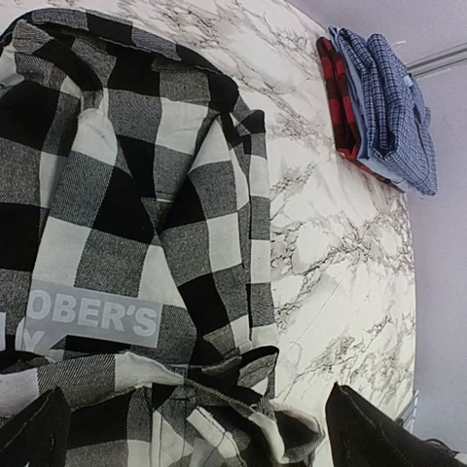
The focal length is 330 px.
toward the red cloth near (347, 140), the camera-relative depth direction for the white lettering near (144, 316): farther
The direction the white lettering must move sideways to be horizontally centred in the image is right.
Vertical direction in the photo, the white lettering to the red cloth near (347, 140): up.
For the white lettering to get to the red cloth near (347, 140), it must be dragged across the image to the right.
